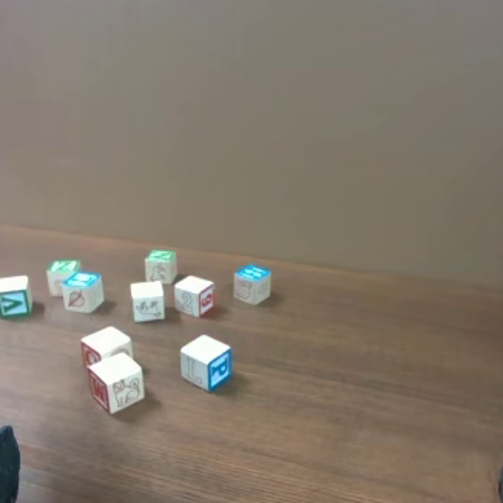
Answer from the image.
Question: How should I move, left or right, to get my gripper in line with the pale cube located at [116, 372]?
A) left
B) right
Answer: A

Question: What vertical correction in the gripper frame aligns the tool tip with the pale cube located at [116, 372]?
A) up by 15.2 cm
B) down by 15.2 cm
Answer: B

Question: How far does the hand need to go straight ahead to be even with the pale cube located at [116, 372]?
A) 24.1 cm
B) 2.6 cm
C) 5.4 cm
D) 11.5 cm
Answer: A

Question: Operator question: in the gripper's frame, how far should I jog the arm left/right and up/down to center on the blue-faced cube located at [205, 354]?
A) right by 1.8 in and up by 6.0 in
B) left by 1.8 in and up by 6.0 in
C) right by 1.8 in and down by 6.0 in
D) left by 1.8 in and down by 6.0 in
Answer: D

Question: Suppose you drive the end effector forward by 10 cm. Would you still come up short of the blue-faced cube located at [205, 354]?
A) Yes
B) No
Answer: A

